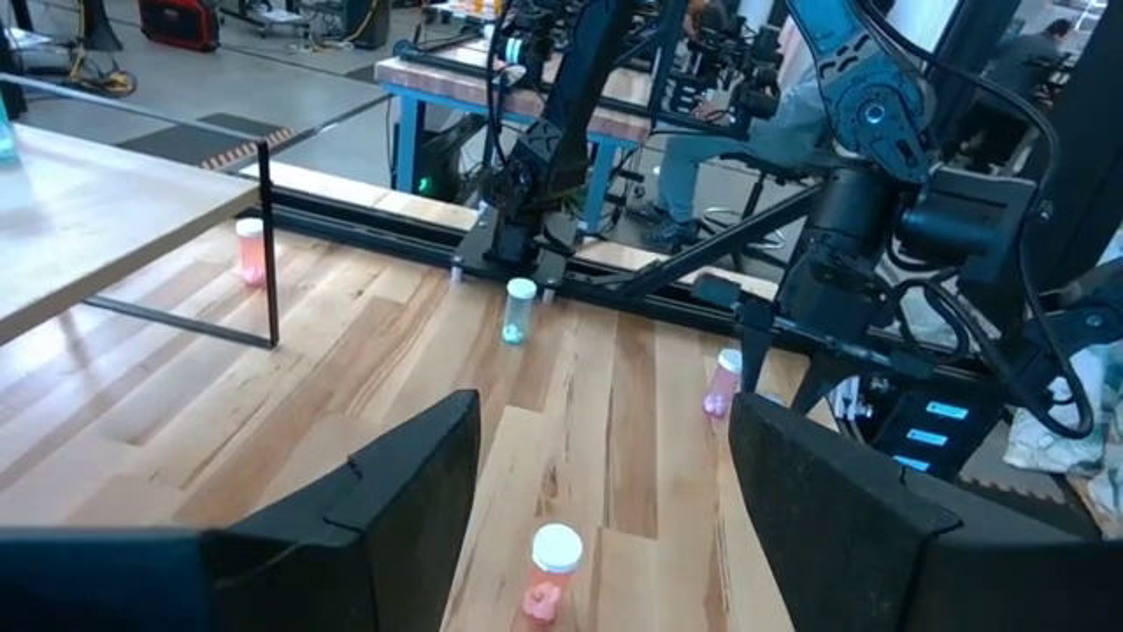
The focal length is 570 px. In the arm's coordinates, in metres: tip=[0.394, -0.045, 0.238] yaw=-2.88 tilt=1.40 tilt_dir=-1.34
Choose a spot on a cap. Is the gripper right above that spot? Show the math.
Cap: pixel (555, 550)
Where the gripper would land: below the image
Gap right in the image ~ 0.021 m
Gap up in the image ~ 0.116 m
Image right, in the arm's axes = (cos(yaw), sin(yaw)) = (cos(-2.88), sin(-2.88)) = (-0.966, -0.259)
Image up, in the arm's axes = (-sin(yaw), cos(yaw)) = (0.259, -0.966)
Move = gap right * image right + gap up * image up = 0.021 * (-0.966, -0.259) + 0.116 * (0.259, -0.966) = (0.010, -0.117) m
Goal = tip + move = (0.394, -0.045) + (0.010, -0.117) = (0.404, -0.162) m
Distance to move = sqrt(0.010**2 + (-0.117)**2) = 0.117 m
Lined up (within 0.02 m)? 0.117 >= 0.02, so no
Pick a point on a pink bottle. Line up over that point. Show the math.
Pink bottle: pixel (727, 376)
Where the gripper would land: below the image
Gap right in the image ~ 0.172 m
Gap up in the image ~ 0.326 m
Image right, in the arm's axes = (cos(yaw), sin(yaw)) = (cos(-2.88), sin(-2.88)) = (-0.966, -0.259)
Image up, in the arm's axes = (-sin(yaw), cos(yaw)) = (0.259, -0.966)
Move = gap right * image right + gap up * image up = 0.172 * (-0.966, -0.259) + 0.326 * (0.259, -0.966) = (-0.082, -0.359) m
Goal = tip + move = (0.394, -0.045) + (-0.082, -0.359) = (0.312, -0.404) m
Distance to move = sqrt((-0.082)**2 + (-0.359)**2) = 0.368 m
Lined up to begin with (within 0.02 m)? 0.368 >= 0.02, so no
